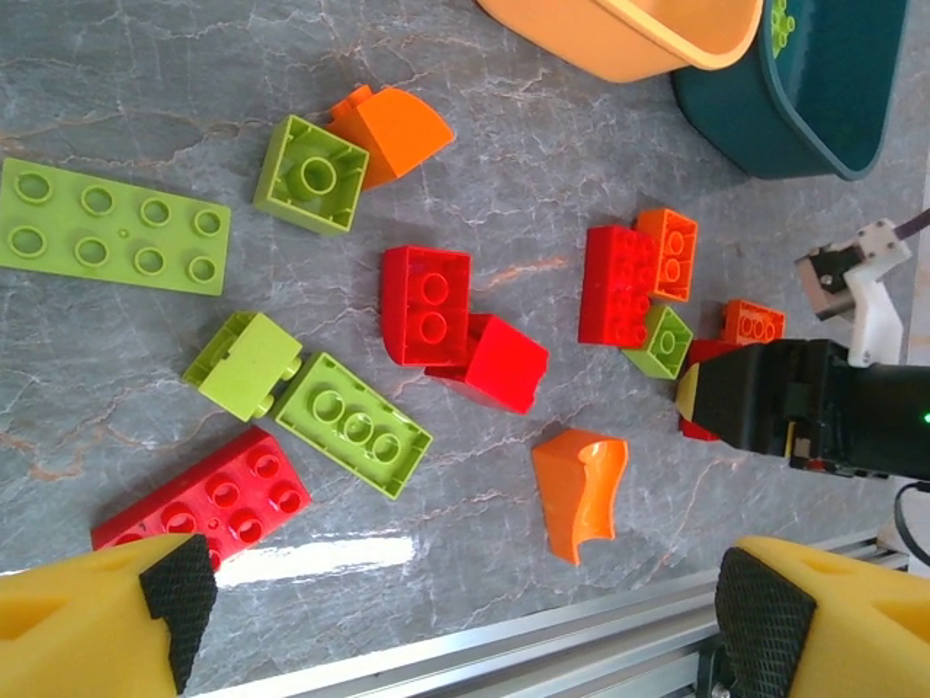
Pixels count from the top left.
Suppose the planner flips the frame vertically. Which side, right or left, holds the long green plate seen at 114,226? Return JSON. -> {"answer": "left"}
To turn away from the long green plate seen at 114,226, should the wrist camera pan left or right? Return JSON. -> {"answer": "right"}
